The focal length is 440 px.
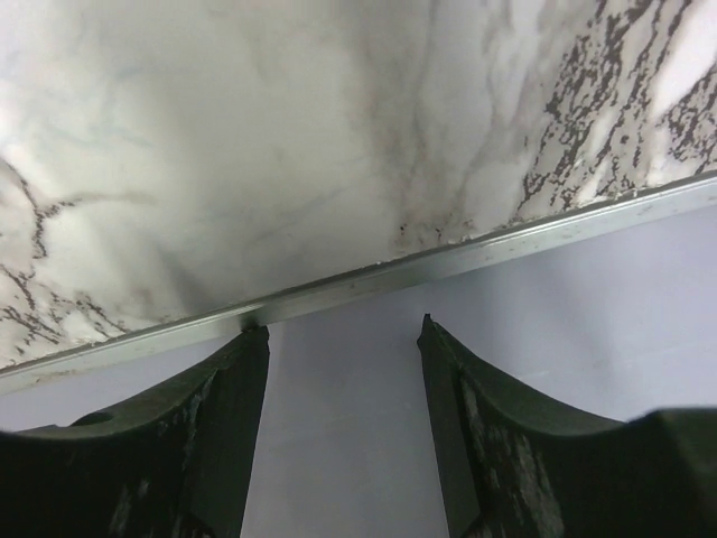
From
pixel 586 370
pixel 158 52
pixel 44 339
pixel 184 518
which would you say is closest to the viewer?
pixel 158 52

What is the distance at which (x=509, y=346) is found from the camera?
0.129 m

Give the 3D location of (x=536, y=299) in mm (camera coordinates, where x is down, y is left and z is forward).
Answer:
(8, -52, 130)

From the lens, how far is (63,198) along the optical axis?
7.3cm

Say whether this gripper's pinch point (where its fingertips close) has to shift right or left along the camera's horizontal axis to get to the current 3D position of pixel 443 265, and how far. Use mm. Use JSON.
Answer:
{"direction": "right", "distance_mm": 29}

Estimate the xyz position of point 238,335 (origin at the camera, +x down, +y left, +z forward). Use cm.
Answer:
(2.0, 3.8, 13.6)

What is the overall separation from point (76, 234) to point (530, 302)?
0.376 ft

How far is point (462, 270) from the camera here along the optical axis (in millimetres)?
127

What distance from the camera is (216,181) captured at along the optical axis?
7.4 cm

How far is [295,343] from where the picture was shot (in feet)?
0.477

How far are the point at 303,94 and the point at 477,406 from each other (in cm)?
6.2

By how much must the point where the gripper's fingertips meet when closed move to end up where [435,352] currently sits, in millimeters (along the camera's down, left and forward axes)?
(3, -27, -25)

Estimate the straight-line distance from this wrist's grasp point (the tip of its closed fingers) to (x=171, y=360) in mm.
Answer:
60

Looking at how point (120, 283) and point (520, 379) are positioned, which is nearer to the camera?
point (120, 283)

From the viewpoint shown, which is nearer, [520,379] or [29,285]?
[29,285]

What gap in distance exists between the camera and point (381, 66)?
6.1 centimetres

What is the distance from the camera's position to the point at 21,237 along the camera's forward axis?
0.079 metres

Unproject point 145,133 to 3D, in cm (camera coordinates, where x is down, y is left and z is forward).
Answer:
(-2.1, 3.3, 6.6)

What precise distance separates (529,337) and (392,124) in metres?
0.085

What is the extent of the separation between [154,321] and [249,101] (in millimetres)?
62

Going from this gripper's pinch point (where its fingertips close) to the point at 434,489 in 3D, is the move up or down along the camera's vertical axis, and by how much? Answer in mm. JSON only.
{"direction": "down", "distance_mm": 47}

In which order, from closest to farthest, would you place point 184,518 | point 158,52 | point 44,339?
point 158,52 → point 184,518 → point 44,339

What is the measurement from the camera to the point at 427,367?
0.137 m

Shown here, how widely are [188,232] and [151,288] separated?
2.0 cm

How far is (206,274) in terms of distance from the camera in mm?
91

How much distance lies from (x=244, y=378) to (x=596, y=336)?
0.099 meters

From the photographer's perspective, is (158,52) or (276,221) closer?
(158,52)
